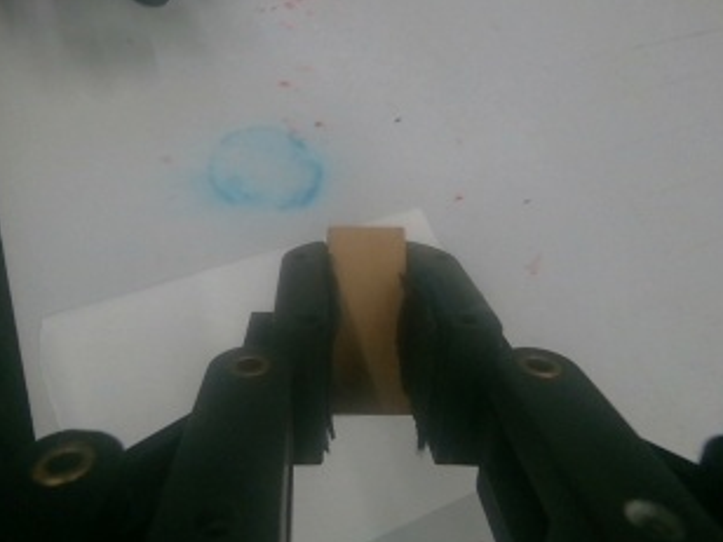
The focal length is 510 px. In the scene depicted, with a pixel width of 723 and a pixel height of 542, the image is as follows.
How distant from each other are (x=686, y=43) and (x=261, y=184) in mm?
278

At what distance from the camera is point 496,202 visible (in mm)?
233

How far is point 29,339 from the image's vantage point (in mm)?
166

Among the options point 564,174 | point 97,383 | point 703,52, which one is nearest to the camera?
point 97,383

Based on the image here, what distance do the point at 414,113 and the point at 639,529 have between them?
22.4 cm

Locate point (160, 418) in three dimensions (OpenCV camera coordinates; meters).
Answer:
(-0.066, 0.049, 0.163)

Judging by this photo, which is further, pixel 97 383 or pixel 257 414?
pixel 97 383

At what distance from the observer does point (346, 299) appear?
9.9 centimetres

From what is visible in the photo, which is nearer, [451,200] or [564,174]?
[451,200]

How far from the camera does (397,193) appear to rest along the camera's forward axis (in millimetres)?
225

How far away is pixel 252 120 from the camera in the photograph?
22.9 centimetres

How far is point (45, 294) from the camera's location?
0.573ft

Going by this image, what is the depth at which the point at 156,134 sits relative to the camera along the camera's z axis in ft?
0.707

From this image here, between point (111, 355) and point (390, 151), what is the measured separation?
14.6 centimetres

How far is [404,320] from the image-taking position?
0.315 feet

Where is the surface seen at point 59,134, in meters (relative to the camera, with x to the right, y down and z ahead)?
(-0.128, -0.058, 0.206)

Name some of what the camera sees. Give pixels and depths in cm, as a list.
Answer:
- tan wooden block (367,332): 9.8 cm

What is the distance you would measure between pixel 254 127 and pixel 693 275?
205mm
